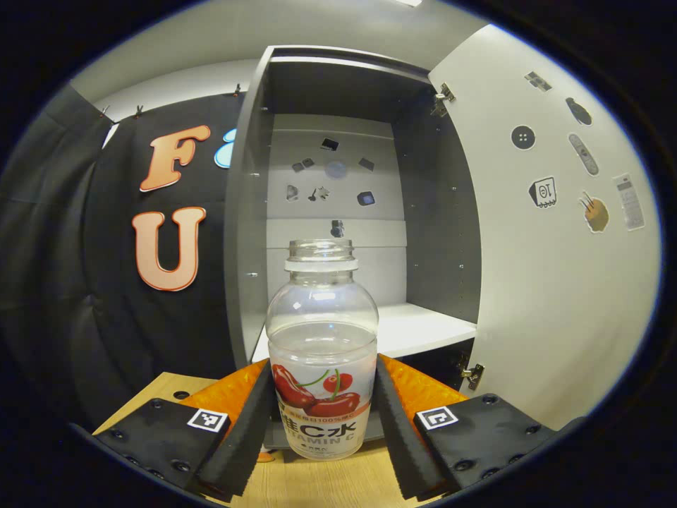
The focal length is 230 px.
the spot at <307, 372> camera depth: 9.2 cm
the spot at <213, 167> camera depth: 68.2 cm
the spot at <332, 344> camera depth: 9.7 cm
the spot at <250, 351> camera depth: 23.7 cm
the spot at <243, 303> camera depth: 23.3 cm
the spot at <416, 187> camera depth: 53.2 cm
